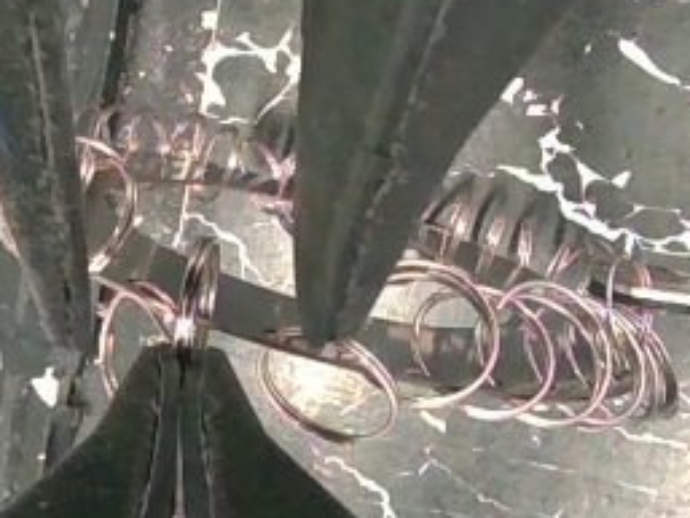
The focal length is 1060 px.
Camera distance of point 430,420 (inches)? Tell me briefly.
Point 430,420 lies at roughly 12.6 in from the camera.
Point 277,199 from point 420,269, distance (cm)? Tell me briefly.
The vector from point 277,199 to point 420,269 has a length of 5.6 cm.
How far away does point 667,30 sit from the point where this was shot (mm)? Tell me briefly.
Relative to the camera, point 667,30 sits at a depth of 292 mm.
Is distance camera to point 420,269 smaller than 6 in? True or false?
False
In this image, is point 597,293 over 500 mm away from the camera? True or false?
False
